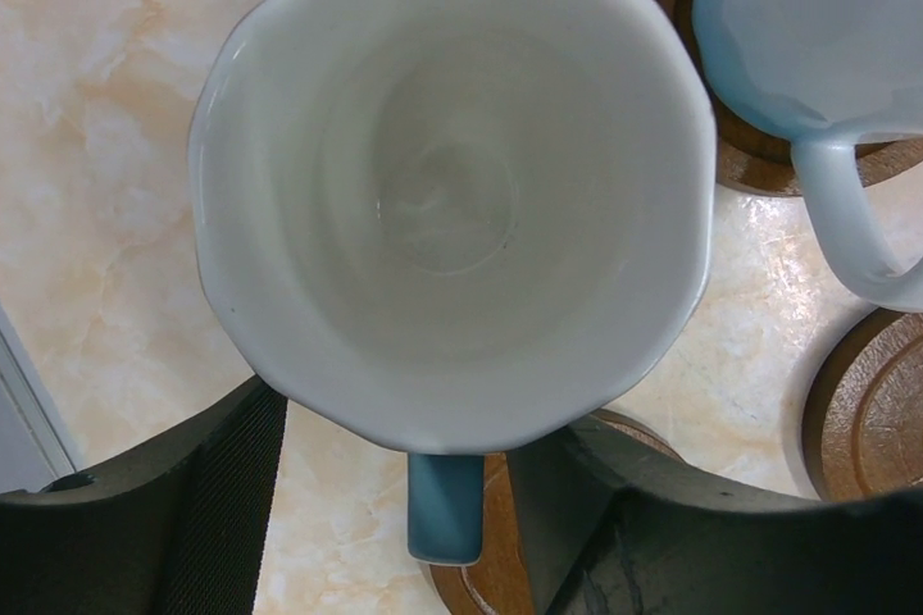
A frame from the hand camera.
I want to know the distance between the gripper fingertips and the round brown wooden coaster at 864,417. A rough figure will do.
172 mm
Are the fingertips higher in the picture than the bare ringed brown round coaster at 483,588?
Yes
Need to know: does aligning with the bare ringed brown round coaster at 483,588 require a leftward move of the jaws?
No
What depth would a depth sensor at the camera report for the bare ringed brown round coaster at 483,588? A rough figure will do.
222 mm
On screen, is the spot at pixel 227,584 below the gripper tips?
Yes
